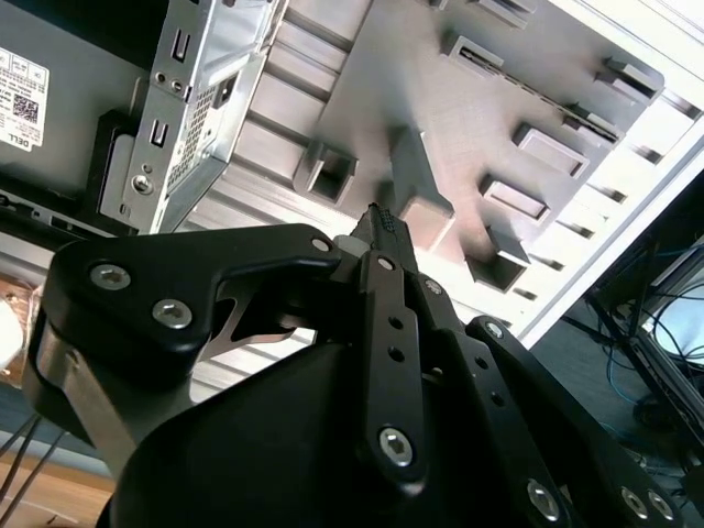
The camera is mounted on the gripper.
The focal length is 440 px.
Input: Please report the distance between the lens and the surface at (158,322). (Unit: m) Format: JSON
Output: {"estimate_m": 0.074}
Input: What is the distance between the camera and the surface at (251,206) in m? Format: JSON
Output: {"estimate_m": 0.389}
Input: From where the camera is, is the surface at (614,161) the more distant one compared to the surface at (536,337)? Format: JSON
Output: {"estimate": false}
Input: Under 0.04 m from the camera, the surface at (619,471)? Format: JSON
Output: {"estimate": false}
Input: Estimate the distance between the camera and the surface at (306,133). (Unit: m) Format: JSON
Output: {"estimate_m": 0.353}
